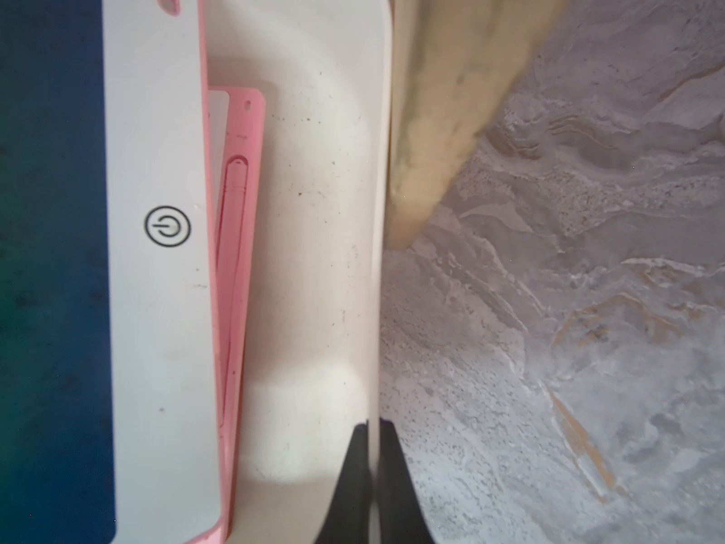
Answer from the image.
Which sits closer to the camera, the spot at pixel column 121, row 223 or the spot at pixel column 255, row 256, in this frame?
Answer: The spot at pixel column 121, row 223, it seems.
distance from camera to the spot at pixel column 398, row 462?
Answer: About 7.5 cm from the camera.
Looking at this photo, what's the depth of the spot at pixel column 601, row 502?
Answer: Maybe 14.4 cm.
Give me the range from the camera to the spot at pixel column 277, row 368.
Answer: The spot at pixel column 277, row 368 sits about 15.3 cm away.
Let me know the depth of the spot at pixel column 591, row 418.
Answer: Approximately 14.7 cm.
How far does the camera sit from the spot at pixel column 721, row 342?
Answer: It's roughly 14.8 cm from the lens.
